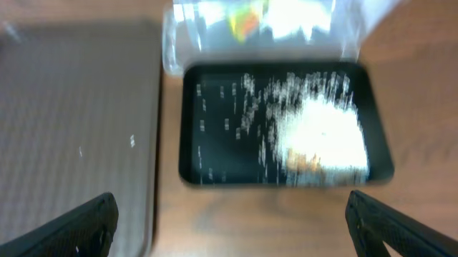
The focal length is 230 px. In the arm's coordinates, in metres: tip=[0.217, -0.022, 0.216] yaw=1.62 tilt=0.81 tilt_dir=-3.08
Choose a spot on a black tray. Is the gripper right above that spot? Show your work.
Black tray: pixel (230, 153)
Where the gripper would land: (230, 217)
Error right in the picture ≈ -0.001 m
Error up in the picture ≈ 0.087 m
Picture right, in the arm's axes = (cos(yaw), sin(yaw)) = (cos(1.62), sin(1.62)) = (-0.049, 0.999)
Picture up, in the arm's axes = (-sin(yaw), cos(yaw)) = (-0.999, -0.049)
Move = error right × picture right + error up × picture up = -0.001 × (-0.049, 0.999) + 0.087 × (-0.999, -0.049) = (-0.087, -0.005) m
Target = tip + move = (0.217, -0.022) + (-0.087, -0.005) = (0.130, -0.027) m
Length of the move = √((-0.087)² + (-0.005)²) = 0.087 m
Lined up (within 0.02 m)? 0.087 ≥ 0.02, so no
